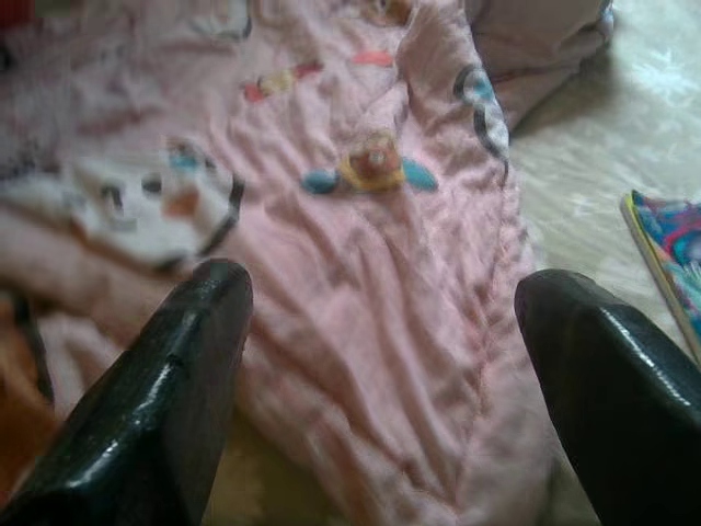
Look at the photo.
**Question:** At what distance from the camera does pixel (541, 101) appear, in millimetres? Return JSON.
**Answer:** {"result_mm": 579}

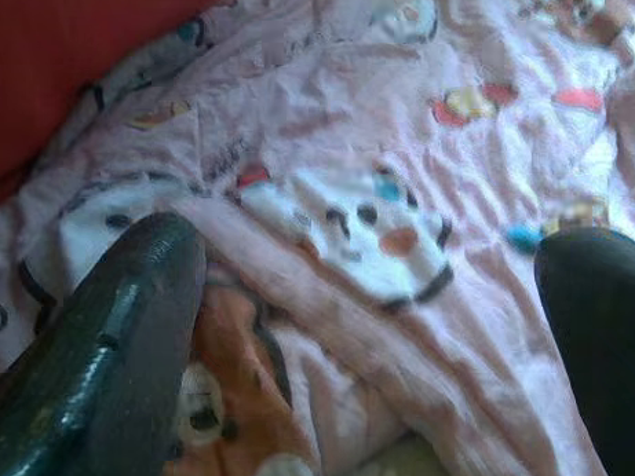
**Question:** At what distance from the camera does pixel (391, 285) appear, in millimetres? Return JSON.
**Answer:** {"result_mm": 417}

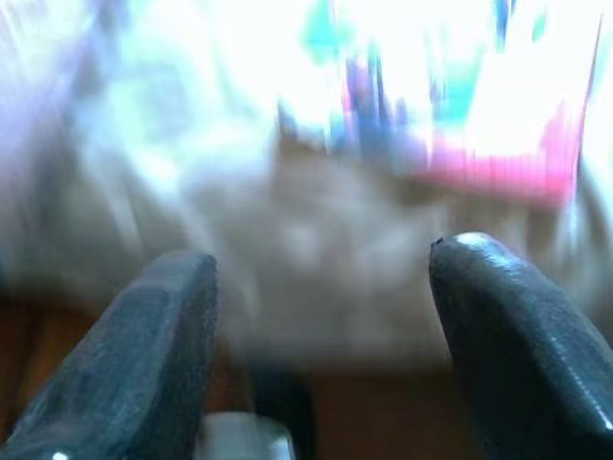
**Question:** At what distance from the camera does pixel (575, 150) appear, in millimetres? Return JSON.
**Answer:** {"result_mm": 256}

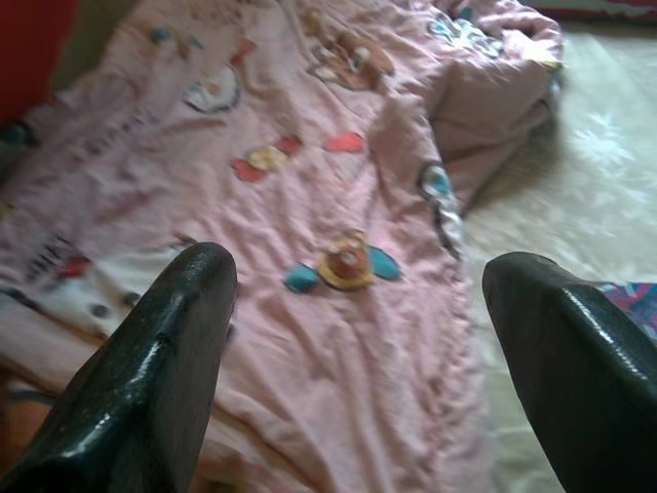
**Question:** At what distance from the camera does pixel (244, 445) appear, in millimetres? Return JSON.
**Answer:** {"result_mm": 325}

